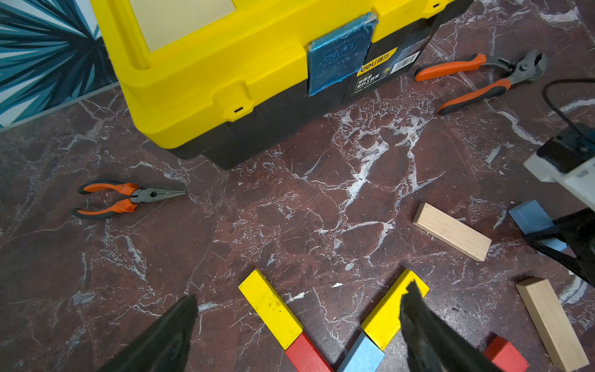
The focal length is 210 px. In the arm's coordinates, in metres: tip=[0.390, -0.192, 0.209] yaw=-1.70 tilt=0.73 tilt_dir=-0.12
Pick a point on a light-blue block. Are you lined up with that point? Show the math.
Light-blue block: pixel (364, 357)
Going straight down, the gripper lands at: (299, 264)
Error right in the picture ≈ 0.076 m
Error up in the picture ≈ -0.095 m
Picture right, in the arm's axes = (cos(yaw), sin(yaw)) = (cos(-1.70), sin(-1.70)) = (-0.129, -0.992)
Picture up, in the arm's axes = (-sin(yaw), cos(yaw)) = (0.992, -0.129)
Move = error right * picture right + error up * picture up = 0.076 * (-0.129, -0.992) + (-0.095) * (0.992, -0.129) = (-0.104, -0.063) m
New position = tip + move = (0.390, -0.192) + (-0.104, -0.063) = (0.286, -0.255) m
Distance to move = sqrt((-0.104)^2 + (-0.063)^2) = 0.122 m
Lined up (within 0.02 m)? 0.122 >= 0.02, so no
